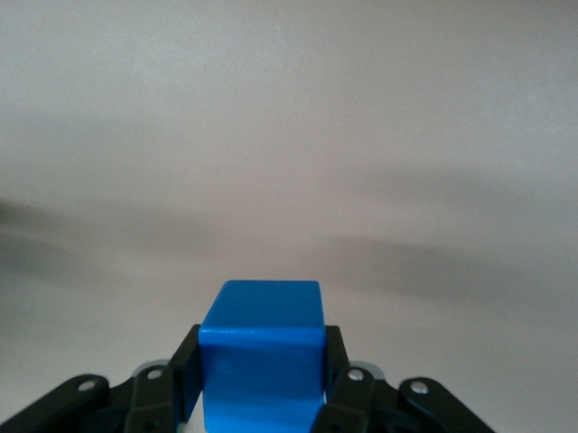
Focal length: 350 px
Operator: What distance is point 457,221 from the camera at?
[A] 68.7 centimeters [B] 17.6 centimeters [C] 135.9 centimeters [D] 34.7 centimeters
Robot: [D]
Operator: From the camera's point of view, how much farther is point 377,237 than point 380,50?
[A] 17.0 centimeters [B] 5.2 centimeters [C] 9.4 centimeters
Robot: [B]
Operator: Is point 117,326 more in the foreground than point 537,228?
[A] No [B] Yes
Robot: [A]
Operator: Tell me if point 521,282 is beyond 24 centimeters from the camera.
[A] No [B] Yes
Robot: [B]
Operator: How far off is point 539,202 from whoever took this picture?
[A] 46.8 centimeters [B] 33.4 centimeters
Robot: [B]
